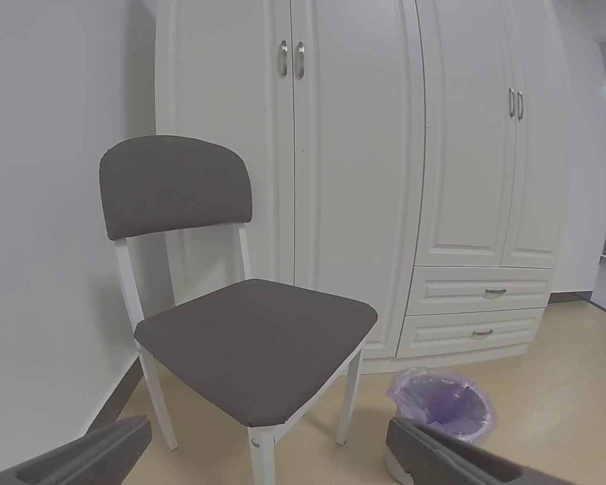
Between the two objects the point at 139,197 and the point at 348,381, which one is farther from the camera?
the point at 348,381

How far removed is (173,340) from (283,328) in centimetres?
19.0

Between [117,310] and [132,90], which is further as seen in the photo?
[132,90]

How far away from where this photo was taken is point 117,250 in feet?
1.40

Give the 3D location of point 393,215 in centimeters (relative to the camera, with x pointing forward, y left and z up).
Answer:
(81.5, -27.9, 8.9)

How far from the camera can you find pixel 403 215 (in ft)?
2.69

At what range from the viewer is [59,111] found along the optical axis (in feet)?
1.60

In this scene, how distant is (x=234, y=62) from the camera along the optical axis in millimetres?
672

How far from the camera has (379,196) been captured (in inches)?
31.40

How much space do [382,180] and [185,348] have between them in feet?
2.28

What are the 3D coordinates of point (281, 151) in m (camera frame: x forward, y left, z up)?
(0.739, 0.056, 0.260)

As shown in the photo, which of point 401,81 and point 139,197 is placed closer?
point 139,197

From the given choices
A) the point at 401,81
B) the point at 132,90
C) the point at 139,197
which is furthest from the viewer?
the point at 132,90

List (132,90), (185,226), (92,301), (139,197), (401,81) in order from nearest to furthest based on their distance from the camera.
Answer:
(139,197) → (185,226) → (92,301) → (401,81) → (132,90)

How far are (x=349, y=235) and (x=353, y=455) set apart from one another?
0.64 m

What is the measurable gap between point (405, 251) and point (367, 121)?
412mm

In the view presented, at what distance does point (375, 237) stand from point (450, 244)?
28.5 cm

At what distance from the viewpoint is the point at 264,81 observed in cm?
69.4

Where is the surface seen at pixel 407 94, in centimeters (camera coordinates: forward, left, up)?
(74.6, -31.9, 45.3)

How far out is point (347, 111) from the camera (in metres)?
0.74

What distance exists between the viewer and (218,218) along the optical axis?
2.014ft

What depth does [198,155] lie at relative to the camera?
1.870ft

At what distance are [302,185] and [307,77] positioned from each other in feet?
1.03
